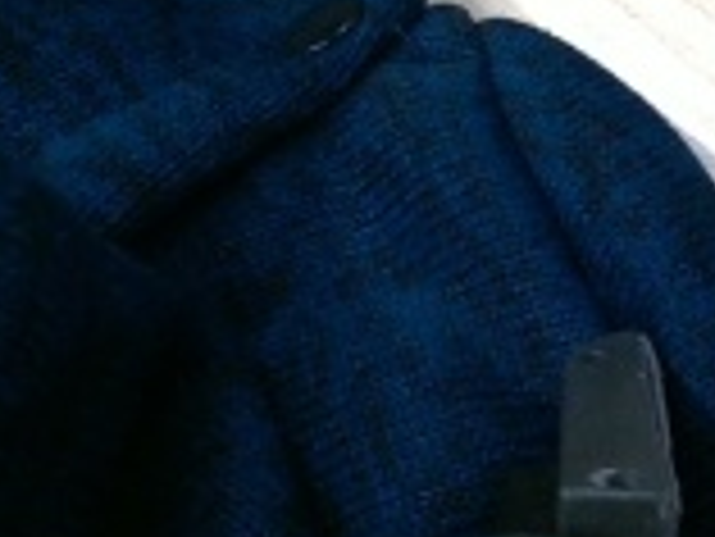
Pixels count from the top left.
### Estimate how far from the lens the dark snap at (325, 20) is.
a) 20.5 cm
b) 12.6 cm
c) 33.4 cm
b) 12.6 cm

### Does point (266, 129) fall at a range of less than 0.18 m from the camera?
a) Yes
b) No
a) Yes

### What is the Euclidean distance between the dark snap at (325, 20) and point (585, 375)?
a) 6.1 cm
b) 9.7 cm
a) 6.1 cm

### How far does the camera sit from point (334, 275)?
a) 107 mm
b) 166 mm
a) 107 mm

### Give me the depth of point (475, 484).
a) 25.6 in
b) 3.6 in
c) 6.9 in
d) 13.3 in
b) 3.6 in

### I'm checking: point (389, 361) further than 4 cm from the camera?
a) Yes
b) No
a) Yes

